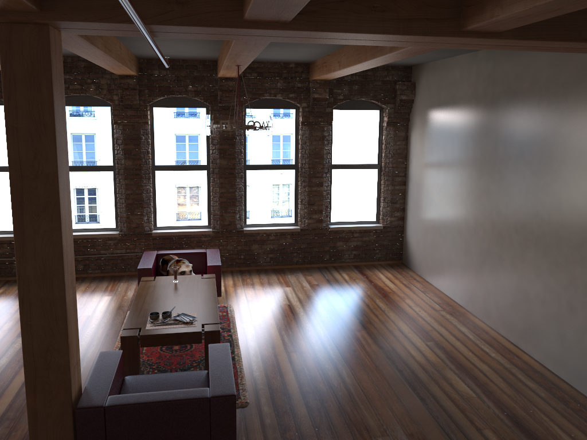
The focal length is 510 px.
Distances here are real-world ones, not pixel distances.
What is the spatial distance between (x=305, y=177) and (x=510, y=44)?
499 cm

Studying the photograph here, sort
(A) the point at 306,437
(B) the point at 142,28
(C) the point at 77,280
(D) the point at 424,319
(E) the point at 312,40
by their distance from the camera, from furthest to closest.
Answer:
1. (C) the point at 77,280
2. (D) the point at 424,319
3. (A) the point at 306,437
4. (E) the point at 312,40
5. (B) the point at 142,28

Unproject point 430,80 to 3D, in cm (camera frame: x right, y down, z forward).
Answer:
(210, -178, 778)

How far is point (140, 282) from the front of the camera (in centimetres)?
612

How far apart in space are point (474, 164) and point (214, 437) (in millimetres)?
4680

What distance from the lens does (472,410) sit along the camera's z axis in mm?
4469

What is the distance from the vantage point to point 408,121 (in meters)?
8.58

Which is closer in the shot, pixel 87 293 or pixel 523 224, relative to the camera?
pixel 523 224

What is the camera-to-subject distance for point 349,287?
7.65 meters

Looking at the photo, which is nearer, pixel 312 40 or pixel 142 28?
pixel 142 28

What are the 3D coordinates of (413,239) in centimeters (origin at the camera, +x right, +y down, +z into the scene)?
(201, 72, 854)

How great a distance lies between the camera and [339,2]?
3273 mm

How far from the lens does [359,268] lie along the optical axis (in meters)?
8.61

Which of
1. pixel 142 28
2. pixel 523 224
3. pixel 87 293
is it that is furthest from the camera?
pixel 87 293

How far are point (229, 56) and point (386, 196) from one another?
4606 mm

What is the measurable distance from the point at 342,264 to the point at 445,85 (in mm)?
3434

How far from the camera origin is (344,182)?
877 centimetres

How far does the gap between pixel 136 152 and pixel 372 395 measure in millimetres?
5176

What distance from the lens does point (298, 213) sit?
8667mm

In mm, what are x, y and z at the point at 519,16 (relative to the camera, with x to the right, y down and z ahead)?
(1304, -1040, 2927)

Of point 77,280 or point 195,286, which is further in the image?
point 77,280

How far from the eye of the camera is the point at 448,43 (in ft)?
12.2

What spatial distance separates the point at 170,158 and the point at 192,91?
3.75 ft
